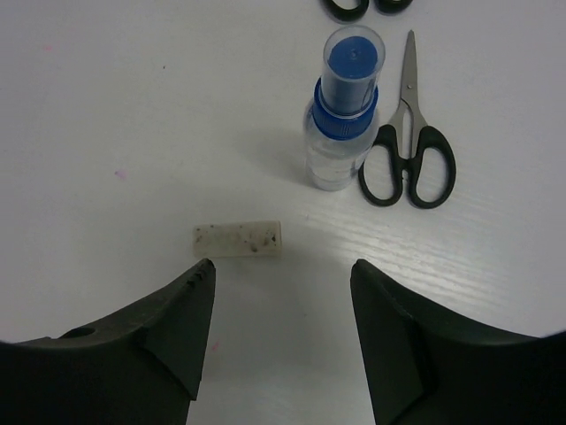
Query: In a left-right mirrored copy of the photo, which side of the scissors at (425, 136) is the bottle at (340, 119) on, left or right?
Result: right
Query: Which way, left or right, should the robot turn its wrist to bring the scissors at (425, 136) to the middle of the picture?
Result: right
